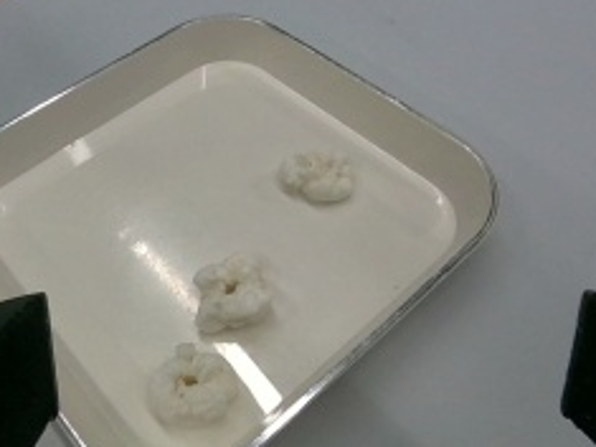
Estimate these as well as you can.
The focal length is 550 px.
- Which way should the white popcorn kernel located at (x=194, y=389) slide to get closer to the centre of the photo, right or left?
- right
- Would swinging the camera left bring the white popcorn kernel closer to the middle of the image?
- yes
